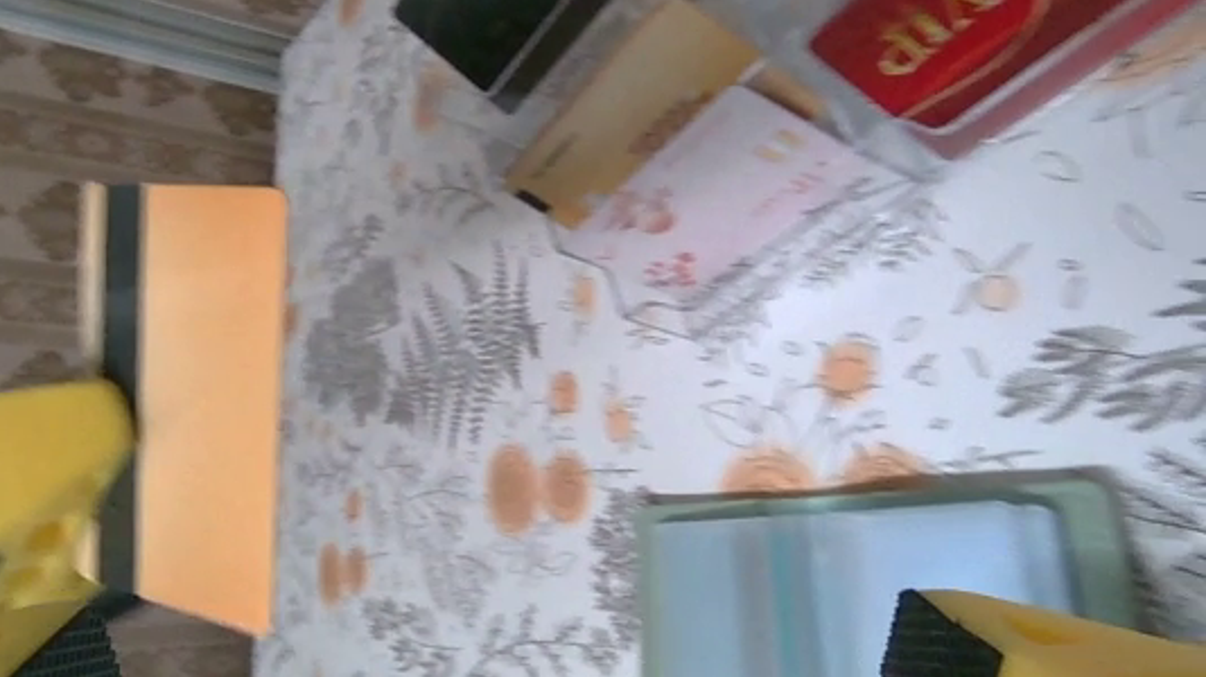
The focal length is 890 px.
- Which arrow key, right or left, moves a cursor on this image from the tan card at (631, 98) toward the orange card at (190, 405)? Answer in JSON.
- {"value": "left"}
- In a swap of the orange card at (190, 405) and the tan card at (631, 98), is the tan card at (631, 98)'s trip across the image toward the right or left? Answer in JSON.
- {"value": "left"}
